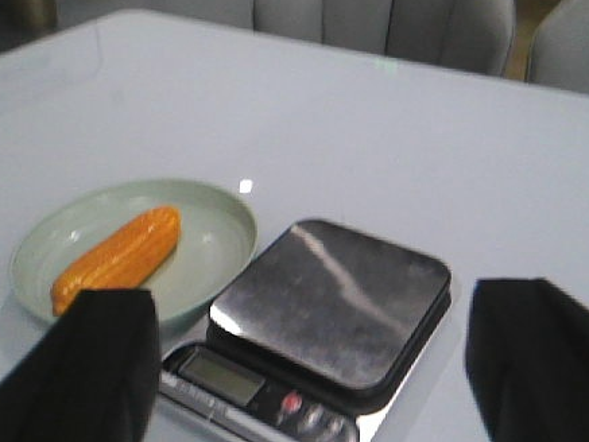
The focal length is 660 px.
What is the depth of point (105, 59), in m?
1.00
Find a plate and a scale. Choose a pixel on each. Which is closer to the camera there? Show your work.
Plate: pixel (216, 245), depth ~ 56.8 cm
Scale: pixel (297, 364), depth ~ 41.2 cm
Depths: 41.2 < 56.8
Closer to the camera: scale
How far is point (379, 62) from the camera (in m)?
0.96
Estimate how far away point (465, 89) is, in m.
0.87
